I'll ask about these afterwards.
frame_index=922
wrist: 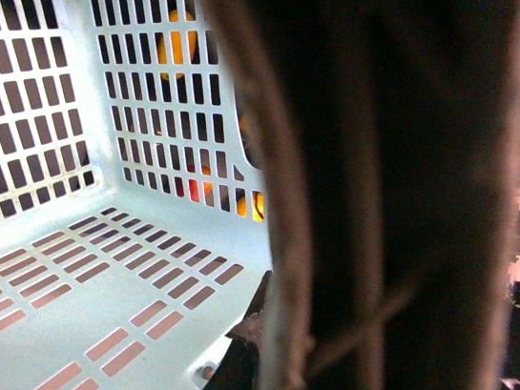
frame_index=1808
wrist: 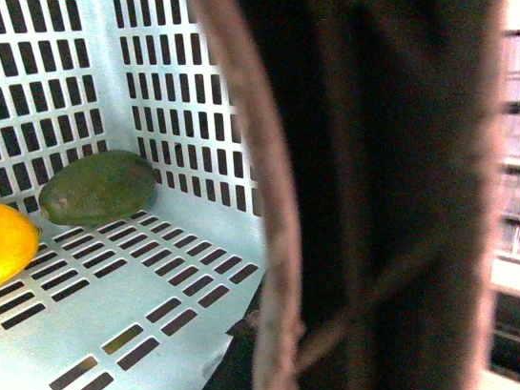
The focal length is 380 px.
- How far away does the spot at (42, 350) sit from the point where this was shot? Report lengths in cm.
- 20.5 cm
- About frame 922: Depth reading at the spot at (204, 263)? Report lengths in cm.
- 27.2 cm
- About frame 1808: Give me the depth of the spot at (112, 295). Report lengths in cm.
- 24.0 cm
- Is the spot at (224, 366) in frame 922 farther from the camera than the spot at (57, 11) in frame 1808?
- no
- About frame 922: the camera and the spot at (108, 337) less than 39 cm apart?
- yes
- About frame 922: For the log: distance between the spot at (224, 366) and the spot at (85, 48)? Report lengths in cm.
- 29.8 cm
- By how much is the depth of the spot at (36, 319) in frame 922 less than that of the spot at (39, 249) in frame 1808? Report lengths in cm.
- 4.5 cm
